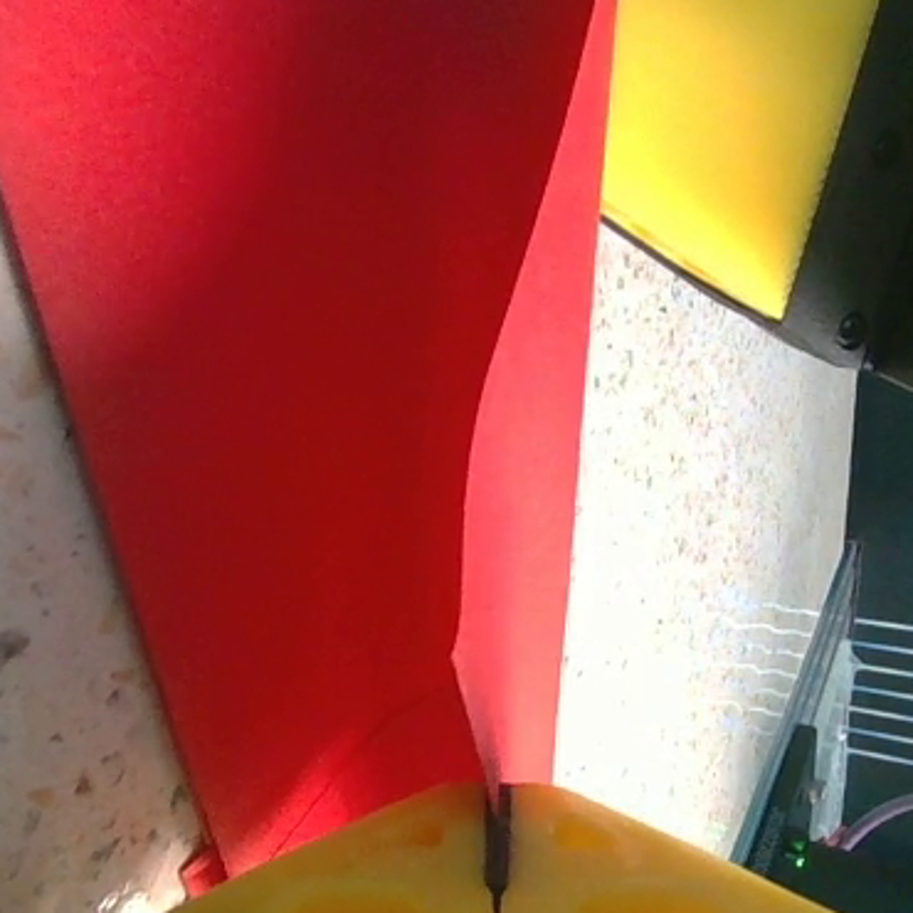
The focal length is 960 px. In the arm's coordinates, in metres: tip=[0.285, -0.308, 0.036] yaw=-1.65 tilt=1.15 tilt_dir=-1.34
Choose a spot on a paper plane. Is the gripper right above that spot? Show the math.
Paper plane: pixel (265, 339)
Going straight down, the gripper lands at: (317, 790)
Gap right in the image ≈ -0.007 m
Gap up in the image ≈ 0.048 m
Image right, in the arm's axes = (cos(yaw), sin(yaw)) = (cos(-1.65), sin(-1.65)) = (-0.079, -0.997)
Image up, in the arm's axes = (-sin(yaw), cos(yaw)) = (0.997, -0.079)
Move = gap right × image right + gap up × image up = -0.007 × (-0.079, -0.997) + 0.048 × (0.997, -0.079) = (0.048, 0.003) m
New position = tip + move = (0.285, -0.308) + (0.048, 0.003) = (0.333, -0.305) m
Distance to move = √(0.048² + 0.003²) = 0.048 m
Lined up (within 0.02 m)? 0.048 ≥ 0.02, so no
